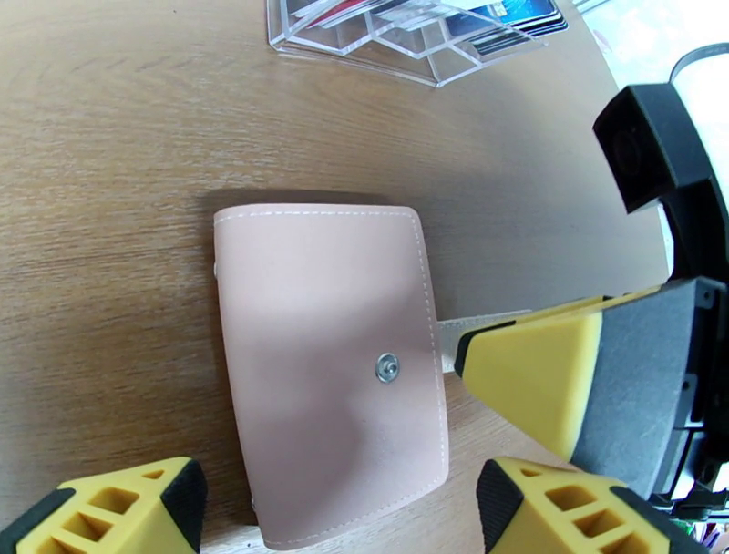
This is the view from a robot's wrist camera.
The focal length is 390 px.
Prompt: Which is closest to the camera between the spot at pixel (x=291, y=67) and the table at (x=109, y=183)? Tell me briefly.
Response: That's the table at (x=109, y=183).

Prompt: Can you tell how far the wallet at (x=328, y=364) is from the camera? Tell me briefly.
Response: Roughly 105 mm.

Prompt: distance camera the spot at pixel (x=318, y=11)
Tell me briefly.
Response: It's 117 mm away.

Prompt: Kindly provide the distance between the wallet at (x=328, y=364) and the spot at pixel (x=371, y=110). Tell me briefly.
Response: Estimated: 109 mm.

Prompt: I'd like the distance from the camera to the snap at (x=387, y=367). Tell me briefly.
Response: About 115 mm from the camera.

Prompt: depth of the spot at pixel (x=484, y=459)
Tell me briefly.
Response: Roughly 164 mm.

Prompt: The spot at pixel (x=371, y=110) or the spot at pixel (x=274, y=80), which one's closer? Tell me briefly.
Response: The spot at pixel (x=274, y=80) is closest.

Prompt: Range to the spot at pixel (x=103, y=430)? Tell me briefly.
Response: 89 mm or so.

